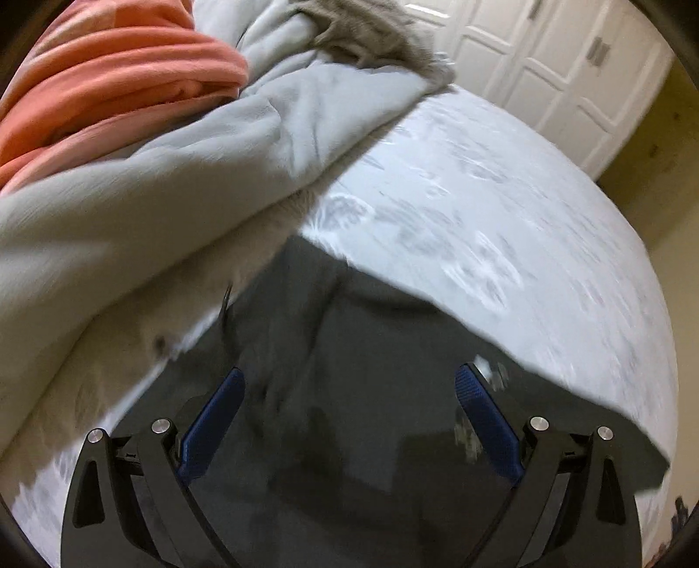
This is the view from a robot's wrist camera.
Prompt: The spot at pixel (437, 389) or the pale patterned bed sheet at pixel (480, 209), farther from camera? Reply in plain English.
Response: Ranking the spot at pixel (437, 389) and the pale patterned bed sheet at pixel (480, 209) by depth, the farther comes out as the pale patterned bed sheet at pixel (480, 209).

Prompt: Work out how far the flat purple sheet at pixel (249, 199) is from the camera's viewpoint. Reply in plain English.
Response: I can't spot any flat purple sheet.

Prompt: Does the grey blanket at pixel (153, 184) fall at a range of less than 7.3 centimeters from the camera?
Response: No.

